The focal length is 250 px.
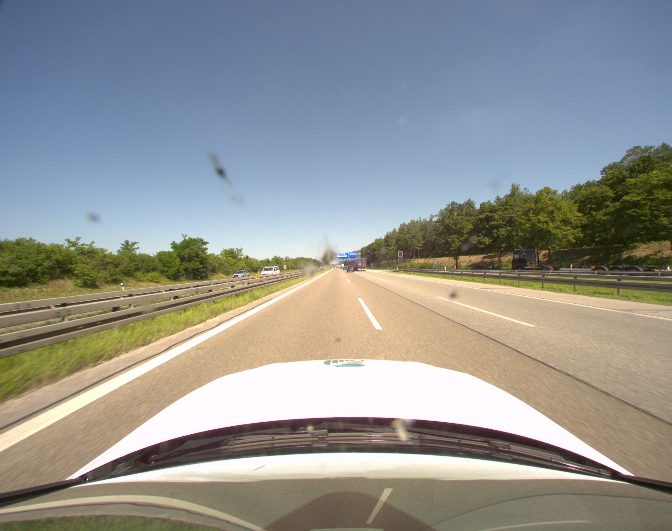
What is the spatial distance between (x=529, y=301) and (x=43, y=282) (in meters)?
43.3

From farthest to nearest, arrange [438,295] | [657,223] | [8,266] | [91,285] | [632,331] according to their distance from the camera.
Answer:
[91,285]
[657,223]
[8,266]
[438,295]
[632,331]

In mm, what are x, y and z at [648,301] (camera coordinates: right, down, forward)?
(11393, 1366, 9324)

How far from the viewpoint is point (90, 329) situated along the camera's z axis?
14.8 ft

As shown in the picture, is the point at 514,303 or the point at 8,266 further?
the point at 8,266

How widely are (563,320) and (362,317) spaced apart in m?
5.21

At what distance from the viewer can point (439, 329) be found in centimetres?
578

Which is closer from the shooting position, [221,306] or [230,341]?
[230,341]

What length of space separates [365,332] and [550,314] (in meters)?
5.75

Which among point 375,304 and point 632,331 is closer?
point 632,331

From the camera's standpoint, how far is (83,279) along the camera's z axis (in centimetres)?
3041

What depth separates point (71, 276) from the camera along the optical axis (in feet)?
103

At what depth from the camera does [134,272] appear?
38.6m

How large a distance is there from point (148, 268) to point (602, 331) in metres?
53.8

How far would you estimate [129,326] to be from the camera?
553 cm

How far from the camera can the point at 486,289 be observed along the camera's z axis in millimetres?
14420

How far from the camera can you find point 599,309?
310 inches

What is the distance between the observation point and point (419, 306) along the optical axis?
9144 millimetres

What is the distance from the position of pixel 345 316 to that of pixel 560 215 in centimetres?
4580

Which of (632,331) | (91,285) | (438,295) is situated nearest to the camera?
(632,331)

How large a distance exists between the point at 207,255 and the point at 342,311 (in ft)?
177

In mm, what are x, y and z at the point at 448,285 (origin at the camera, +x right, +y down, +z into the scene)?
(7614, 1511, 17711)

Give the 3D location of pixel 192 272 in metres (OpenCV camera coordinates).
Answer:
(-31.09, 1.69, 52.83)
